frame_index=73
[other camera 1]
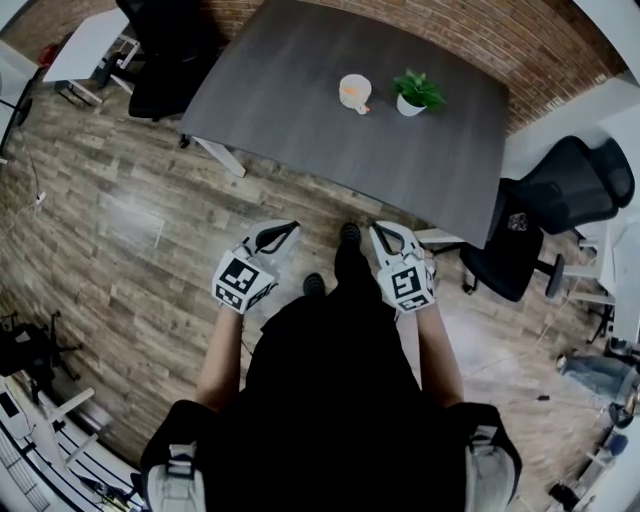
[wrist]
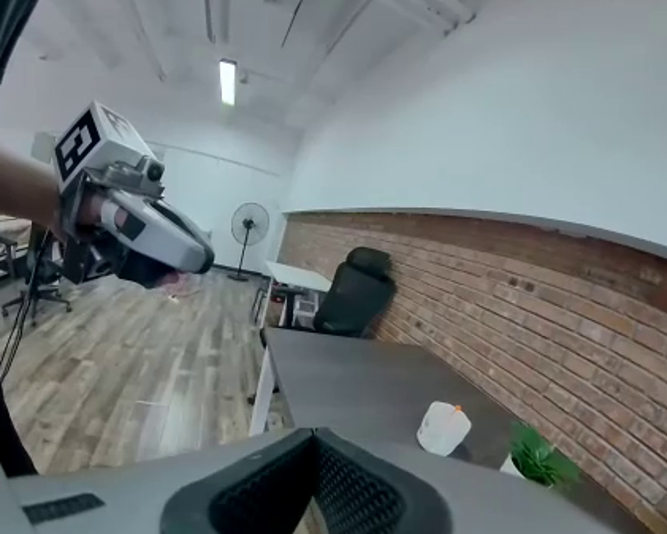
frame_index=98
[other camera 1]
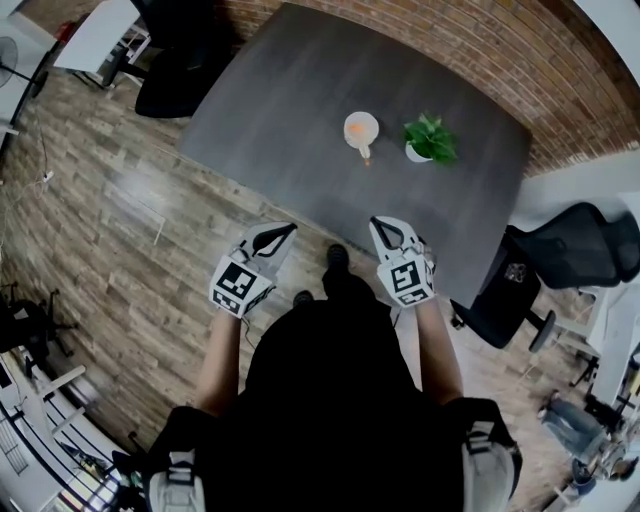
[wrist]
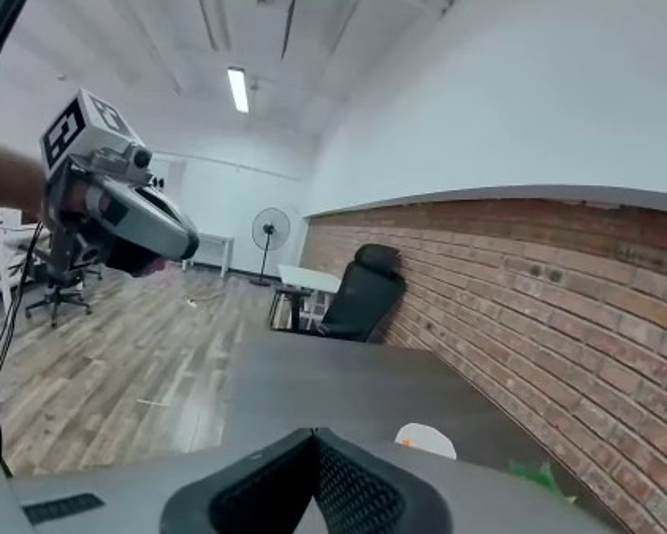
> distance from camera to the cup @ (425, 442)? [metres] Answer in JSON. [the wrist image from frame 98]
{"result_m": 0.32}
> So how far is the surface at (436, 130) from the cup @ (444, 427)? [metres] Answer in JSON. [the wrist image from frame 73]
{"result_m": 1.42}
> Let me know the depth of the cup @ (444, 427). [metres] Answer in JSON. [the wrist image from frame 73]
{"result_m": 0.39}
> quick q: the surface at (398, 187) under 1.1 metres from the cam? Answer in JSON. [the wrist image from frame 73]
{"result": false}
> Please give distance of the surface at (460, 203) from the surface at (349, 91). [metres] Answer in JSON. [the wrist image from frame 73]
{"result_m": 2.55}
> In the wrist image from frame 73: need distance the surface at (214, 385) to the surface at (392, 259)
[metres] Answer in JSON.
{"result_m": 1.45}
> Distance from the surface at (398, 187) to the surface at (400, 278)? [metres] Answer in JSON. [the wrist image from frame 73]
{"result_m": 0.55}
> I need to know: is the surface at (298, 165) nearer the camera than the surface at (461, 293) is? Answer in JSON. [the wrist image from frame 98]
{"result": false}
